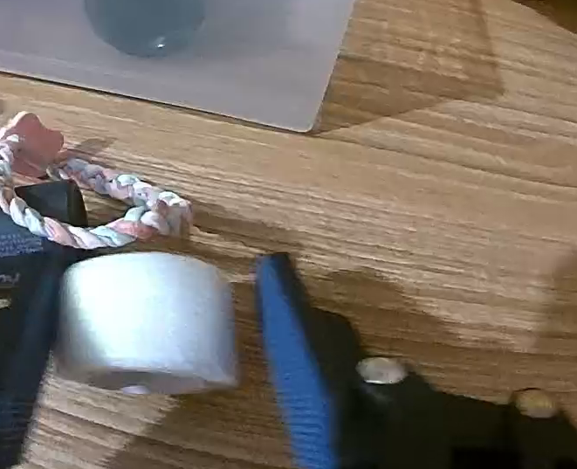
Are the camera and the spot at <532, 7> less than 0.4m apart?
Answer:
Yes.
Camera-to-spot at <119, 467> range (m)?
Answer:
0.117m.
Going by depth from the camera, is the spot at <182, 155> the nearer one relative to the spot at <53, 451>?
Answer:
No.
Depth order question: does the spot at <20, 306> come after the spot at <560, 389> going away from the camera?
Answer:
No.
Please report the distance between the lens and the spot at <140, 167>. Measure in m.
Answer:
0.161m.
